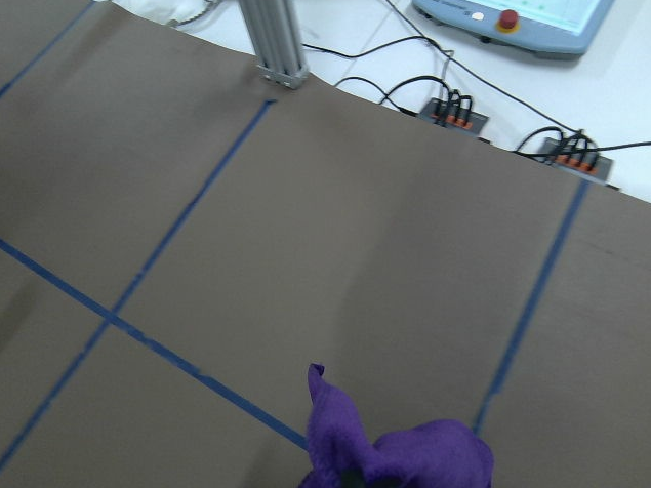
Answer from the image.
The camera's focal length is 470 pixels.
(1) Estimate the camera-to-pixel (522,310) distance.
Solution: Looks like 48.3 centimetres.
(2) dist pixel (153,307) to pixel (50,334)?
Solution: roughly 12.1 centimetres
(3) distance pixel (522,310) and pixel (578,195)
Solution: They're about 15.5 centimetres apart.
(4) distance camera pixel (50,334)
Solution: Its depth is about 53.8 centimetres.
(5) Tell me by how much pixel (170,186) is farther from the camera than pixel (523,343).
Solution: 14.0 centimetres, approximately.
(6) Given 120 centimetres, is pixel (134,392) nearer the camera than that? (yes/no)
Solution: Yes.
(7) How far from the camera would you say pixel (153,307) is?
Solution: Somewhere near 53.8 centimetres.
